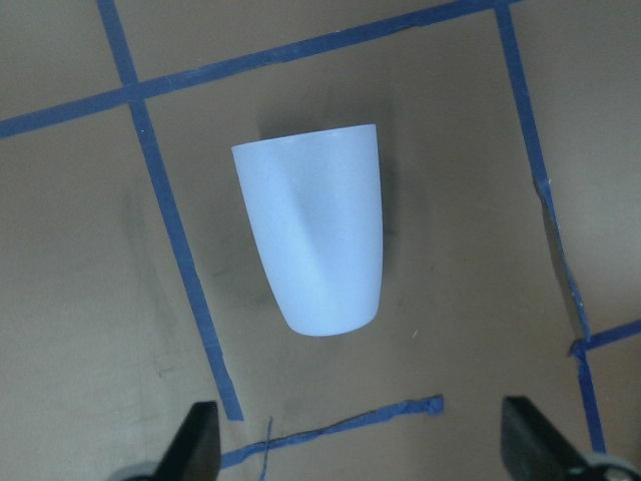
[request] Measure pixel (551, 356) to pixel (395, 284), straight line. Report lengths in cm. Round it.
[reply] 12 cm
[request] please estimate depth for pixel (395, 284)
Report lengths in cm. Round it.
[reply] 31 cm
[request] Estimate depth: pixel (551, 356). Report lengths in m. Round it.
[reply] 0.32 m
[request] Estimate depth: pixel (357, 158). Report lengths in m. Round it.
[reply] 0.22 m
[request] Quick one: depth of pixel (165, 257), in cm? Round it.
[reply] 29 cm
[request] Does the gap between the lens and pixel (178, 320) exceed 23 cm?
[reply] Yes
